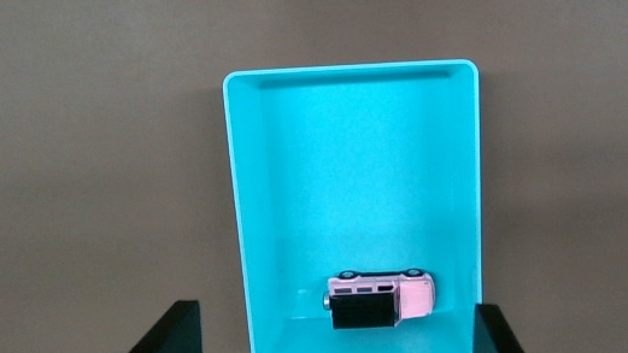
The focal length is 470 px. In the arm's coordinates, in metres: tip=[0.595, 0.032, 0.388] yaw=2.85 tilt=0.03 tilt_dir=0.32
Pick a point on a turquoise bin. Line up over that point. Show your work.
Turquoise bin: pixel (353, 159)
Spot straight below the gripper: (367, 152)
Offset right in the picture ≈ -0.016 m
Offset up in the picture ≈ -0.008 m
Picture right, in the arm's axes = (cos(yaw), sin(yaw)) = (cos(2.85), sin(2.85)) = (-0.958, 0.287)
Picture up, in the arm's axes = (-sin(yaw), cos(yaw)) = (-0.287, -0.958)
Move = offset right × picture right + offset up × picture up = -0.016 × (-0.958, 0.287) + (-0.008) × (-0.287, -0.958) = (0.018, 0.003) m
New position = tip + move = (0.595, 0.032) + (0.018, 0.003) = (0.613, 0.035) m
Length of the move = √(0.018² + 0.003²) = 0.018 m
Already lined up (within 0.02 m)? 0.018 < 0.02, so yes
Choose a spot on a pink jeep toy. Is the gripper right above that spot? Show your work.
Pink jeep toy: pixel (362, 299)
Spot straight below the gripper: (367, 152)
Offset right in the picture ≈ -0.008 m
Offset up in the picture ≈ -0.159 m
Picture right, in the arm's axes = (cos(yaw), sin(yaw)) = (cos(2.85), sin(2.85)) = (-0.958, 0.287)
Picture up, in the arm's axes = (-sin(yaw), cos(yaw)) = (-0.287, -0.958)
Move = offset right × picture right + offset up × picture up = -0.008 × (-0.958, 0.287) + (-0.159) × (-0.287, -0.958) = (0.053, 0.150) m
New position = tip + move = (0.595, 0.032) + (0.053, 0.150) = (0.648, 0.182) m
Length of the move = √(0.053² + 0.150²) = 0.159 m
Lined up (within 0.02 m)? 0.159 ≥ 0.02, so no
